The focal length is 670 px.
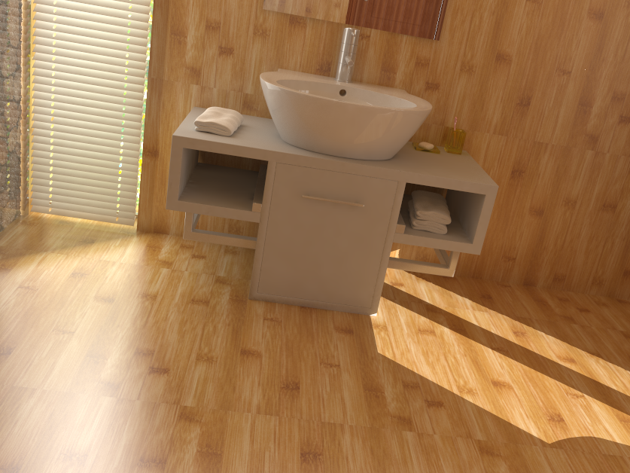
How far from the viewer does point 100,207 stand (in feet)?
9.30

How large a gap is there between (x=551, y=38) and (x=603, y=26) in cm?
21

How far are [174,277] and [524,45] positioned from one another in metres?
1.64

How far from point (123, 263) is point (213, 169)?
0.52 meters

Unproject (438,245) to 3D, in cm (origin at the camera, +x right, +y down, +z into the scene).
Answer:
(45, 3, 240)

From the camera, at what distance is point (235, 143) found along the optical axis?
89.3 inches

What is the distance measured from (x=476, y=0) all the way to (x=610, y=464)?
5.64 feet

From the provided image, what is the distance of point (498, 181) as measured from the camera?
284 cm

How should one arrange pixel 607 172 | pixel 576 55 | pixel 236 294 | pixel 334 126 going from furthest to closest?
pixel 607 172 → pixel 576 55 → pixel 236 294 → pixel 334 126

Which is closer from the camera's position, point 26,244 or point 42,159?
point 26,244

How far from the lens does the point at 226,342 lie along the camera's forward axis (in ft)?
7.12

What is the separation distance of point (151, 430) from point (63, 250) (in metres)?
1.12

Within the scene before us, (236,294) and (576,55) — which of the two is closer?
(236,294)

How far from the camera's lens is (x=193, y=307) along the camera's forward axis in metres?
2.34

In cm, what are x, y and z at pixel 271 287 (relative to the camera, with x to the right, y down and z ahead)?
(-16, 19, 245)

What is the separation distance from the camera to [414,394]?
2.07m

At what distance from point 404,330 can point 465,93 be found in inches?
39.4

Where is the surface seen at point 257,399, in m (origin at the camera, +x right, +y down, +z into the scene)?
(-0.17, 0.47, 1.91)

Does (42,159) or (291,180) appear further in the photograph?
(42,159)

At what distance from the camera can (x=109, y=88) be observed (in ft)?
8.79

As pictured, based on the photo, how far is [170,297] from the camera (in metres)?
2.38

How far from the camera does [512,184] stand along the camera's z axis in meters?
2.85

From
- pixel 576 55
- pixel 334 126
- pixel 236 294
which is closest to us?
pixel 334 126
